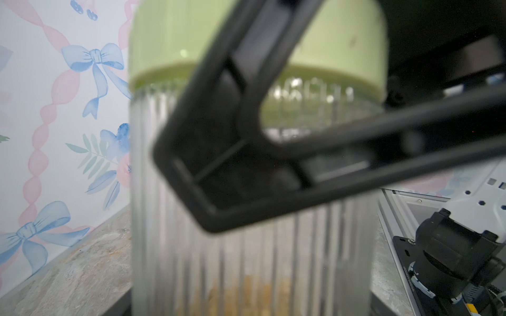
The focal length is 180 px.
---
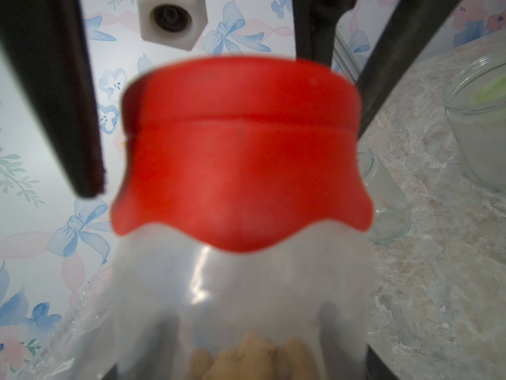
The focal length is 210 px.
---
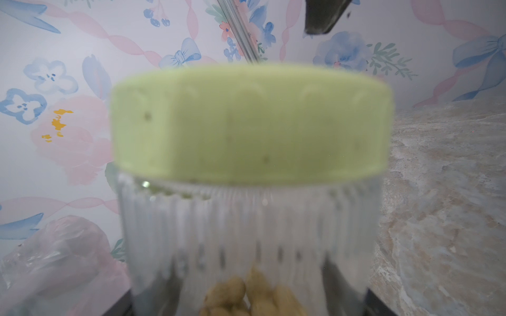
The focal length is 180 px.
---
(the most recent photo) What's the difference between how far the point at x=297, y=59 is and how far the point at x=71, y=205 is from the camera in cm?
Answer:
19.2 cm.
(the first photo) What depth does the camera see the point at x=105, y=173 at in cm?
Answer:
About 51.1 cm from the camera.
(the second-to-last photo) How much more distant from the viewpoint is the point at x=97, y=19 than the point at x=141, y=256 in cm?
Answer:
by 39.4 cm
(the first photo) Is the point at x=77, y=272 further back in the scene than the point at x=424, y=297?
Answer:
yes
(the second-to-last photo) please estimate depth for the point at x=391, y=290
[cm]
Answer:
Around 27.6 cm.
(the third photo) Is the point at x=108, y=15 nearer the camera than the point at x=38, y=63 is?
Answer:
no
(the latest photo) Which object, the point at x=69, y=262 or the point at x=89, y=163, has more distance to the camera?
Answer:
The point at x=89, y=163 lies farther out.
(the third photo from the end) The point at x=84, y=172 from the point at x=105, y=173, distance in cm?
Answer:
It comes to 5.0 cm.
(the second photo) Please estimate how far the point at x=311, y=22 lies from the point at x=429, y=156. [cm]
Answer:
Roughly 37.4 cm in a straight line.
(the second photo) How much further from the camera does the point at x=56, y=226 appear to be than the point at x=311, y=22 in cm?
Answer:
Looks like 36.6 cm.
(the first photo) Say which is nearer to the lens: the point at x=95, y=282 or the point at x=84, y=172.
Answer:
The closer one is the point at x=95, y=282.
